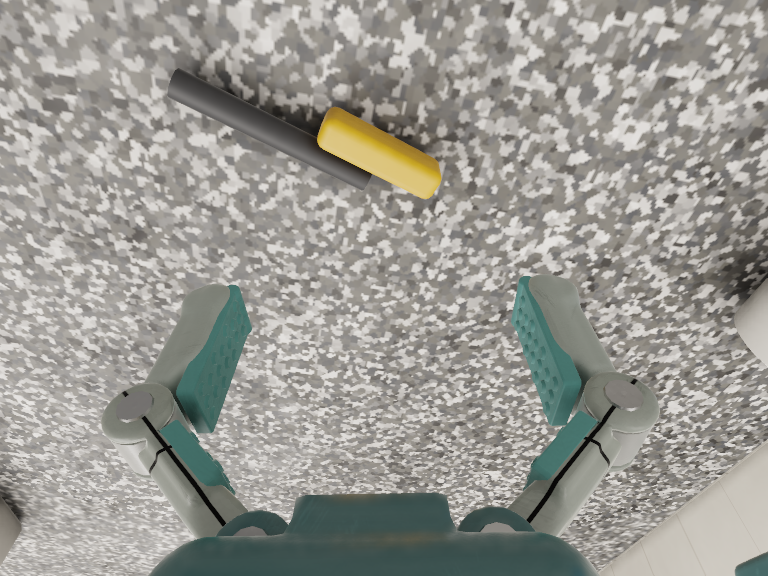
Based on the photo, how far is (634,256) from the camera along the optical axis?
24.2 centimetres

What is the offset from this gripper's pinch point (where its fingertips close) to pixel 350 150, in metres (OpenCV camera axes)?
(-0.012, -0.059, 0.065)

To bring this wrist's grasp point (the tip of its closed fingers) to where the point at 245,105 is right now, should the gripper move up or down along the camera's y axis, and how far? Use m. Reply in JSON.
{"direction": "up", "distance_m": 0.076}

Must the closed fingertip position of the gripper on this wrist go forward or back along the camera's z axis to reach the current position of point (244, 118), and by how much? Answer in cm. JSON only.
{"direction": "forward", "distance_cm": 6.2}

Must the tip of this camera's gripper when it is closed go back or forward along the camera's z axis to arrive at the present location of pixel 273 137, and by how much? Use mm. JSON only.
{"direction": "forward", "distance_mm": 66}

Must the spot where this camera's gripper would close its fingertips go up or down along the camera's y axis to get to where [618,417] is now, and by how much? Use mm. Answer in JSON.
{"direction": "down", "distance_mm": 20}

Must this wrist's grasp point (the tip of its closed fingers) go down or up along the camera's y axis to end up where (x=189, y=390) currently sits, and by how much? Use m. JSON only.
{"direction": "down", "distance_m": 0.017}

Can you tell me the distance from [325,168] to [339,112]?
2.3cm

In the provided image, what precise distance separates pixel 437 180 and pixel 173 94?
4.30 inches

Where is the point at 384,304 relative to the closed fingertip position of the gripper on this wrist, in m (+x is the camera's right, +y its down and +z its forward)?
(0.001, 0.006, 0.145)

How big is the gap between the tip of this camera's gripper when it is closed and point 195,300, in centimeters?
4.5

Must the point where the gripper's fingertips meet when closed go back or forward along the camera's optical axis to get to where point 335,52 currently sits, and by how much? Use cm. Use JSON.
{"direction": "forward", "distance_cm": 6.0}

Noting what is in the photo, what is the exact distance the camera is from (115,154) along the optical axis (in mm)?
208

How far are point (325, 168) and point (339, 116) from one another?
22 mm

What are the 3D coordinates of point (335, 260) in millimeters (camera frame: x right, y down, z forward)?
(-26, -15, 245)

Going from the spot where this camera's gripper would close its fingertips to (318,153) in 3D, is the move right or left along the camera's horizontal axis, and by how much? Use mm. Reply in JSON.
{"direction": "left", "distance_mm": 26}

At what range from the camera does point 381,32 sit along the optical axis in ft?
0.58

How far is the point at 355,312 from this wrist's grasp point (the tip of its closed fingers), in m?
0.15

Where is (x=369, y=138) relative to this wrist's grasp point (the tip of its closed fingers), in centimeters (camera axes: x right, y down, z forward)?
(-0.5, -6.4, 6.4)

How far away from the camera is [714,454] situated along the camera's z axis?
0.36 metres
